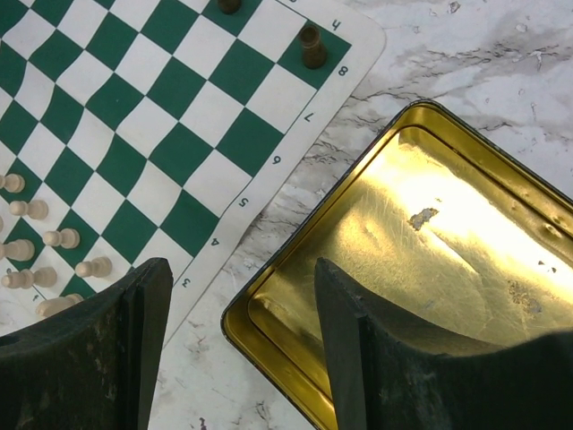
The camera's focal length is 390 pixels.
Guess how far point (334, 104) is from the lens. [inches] 10.4 inches
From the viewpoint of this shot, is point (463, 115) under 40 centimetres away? yep
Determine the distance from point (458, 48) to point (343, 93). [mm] 75 millimetres
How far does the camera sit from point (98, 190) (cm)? 29.8 centimetres
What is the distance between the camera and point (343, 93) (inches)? 10.4 inches
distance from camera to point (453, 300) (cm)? 24.2 centimetres
